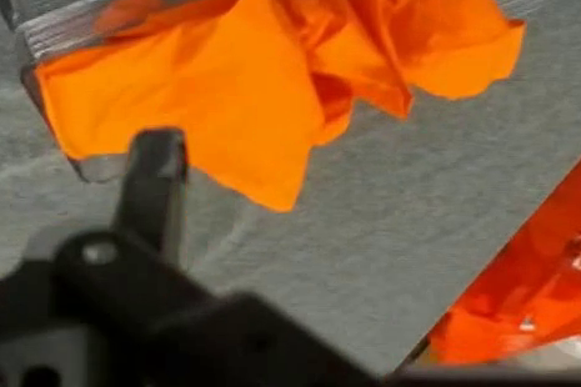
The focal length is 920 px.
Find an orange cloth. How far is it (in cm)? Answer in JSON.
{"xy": [248, 65], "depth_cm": 32.9}
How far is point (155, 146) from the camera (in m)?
0.15
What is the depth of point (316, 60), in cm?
34.7
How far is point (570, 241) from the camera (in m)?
1.43
